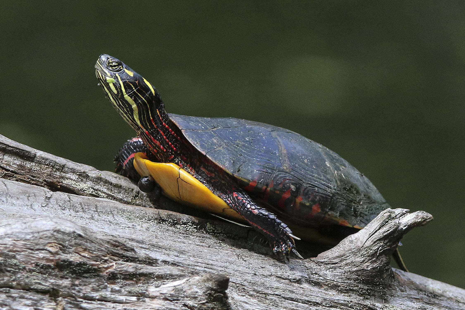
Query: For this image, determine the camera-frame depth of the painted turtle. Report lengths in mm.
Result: 246 mm.
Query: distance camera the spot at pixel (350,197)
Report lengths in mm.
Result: 273 mm.
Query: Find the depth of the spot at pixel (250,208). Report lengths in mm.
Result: 239 mm.
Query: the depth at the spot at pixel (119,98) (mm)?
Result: 266 mm.
